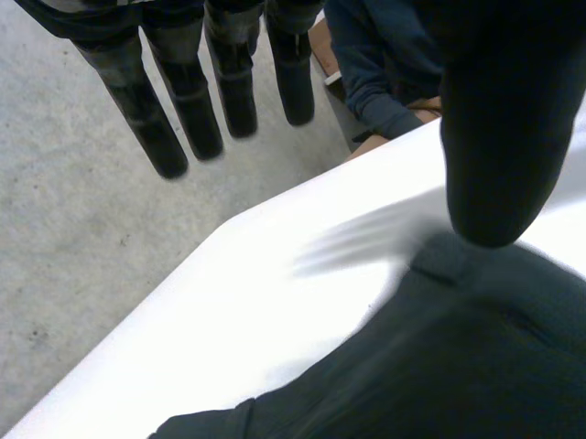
Prompt: the depth at point column 36, row 201?
Response: 22.7 inches.

Prompt: Any idea how far point column 37, row 347 is from point column 112, row 117?
Response: 17.8 inches.

Prompt: Please tell me the depth of point column 36, row 337 as seen from the camera.
Response: 20.5 inches.

Prompt: Camera-to-point column 37, row 347 range?
Response: 20.4 inches.

Prompt: Give the range difference of point column 112, row 117 relative to point column 214, row 296.
Response: 11.9 inches.

